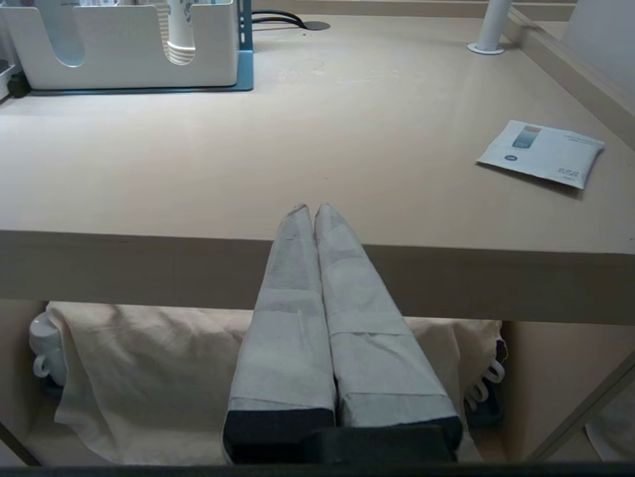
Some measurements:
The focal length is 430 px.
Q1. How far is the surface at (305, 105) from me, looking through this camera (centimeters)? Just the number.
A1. 55.2

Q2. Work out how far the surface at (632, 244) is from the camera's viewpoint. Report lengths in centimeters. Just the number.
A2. 38.2

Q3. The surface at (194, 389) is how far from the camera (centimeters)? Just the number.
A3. 69.0

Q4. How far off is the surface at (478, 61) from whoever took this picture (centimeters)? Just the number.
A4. 69.3

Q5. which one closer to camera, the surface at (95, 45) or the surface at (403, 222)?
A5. surface at (403, 222)

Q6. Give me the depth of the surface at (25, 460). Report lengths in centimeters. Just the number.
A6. 67.2

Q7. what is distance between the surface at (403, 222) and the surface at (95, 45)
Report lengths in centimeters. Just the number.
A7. 43.6

